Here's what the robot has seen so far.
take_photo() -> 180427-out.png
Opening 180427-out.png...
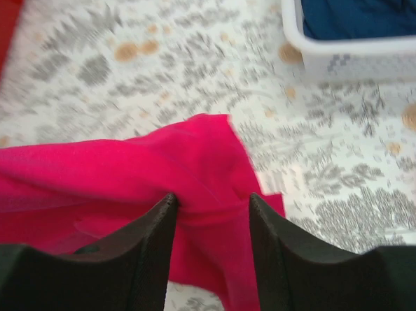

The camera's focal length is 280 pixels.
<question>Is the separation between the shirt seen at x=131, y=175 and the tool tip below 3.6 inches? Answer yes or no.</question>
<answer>yes</answer>
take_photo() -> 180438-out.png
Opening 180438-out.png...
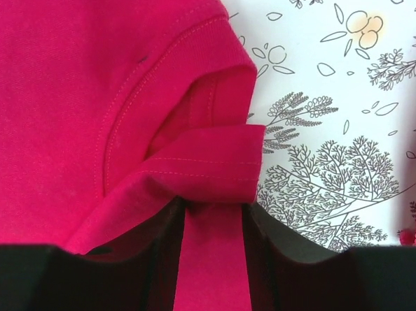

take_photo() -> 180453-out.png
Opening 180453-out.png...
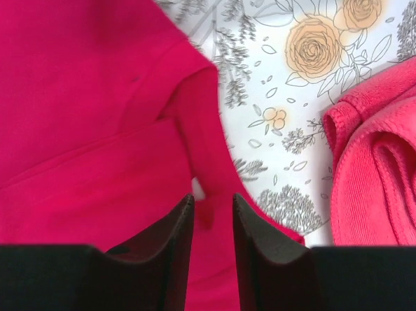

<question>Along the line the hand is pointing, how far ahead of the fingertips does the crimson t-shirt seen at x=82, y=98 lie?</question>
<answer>roughly 2.2 inches</answer>
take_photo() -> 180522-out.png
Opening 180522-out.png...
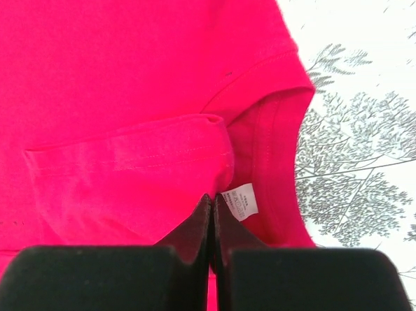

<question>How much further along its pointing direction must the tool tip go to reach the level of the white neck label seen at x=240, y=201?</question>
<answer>roughly 0.8 inches</answer>
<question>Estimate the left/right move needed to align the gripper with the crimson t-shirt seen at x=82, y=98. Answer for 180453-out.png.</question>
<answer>left by 3.1 inches</answer>
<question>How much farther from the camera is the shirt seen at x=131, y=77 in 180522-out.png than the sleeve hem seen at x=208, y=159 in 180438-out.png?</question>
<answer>2.2 inches</answer>
